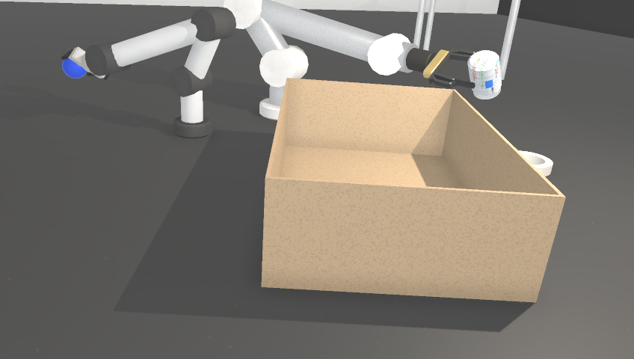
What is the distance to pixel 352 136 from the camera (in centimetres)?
129.4

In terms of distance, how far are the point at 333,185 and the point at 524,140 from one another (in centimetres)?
98.0

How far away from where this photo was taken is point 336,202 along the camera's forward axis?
27.76 inches

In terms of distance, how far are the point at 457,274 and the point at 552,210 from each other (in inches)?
6.08

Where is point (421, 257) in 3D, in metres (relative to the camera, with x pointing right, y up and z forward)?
(0.146, -0.109, 0.740)

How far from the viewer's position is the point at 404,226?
0.72m

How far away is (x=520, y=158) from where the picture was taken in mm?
842

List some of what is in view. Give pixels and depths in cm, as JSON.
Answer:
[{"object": "jar", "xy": [485, 74], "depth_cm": 126.1}]

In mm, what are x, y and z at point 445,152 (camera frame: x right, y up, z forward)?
(312, 66, 1279)

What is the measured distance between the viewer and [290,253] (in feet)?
2.42

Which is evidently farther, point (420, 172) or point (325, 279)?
point (420, 172)

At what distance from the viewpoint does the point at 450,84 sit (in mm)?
1319

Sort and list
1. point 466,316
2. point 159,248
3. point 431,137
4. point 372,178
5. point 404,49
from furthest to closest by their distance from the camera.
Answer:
point 404,49 → point 431,137 → point 372,178 → point 159,248 → point 466,316

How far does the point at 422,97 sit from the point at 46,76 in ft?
4.17

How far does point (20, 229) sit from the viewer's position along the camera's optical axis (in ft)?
2.81

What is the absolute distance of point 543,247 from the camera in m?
0.73

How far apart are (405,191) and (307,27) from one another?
87.2cm

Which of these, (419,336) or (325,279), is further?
(325,279)
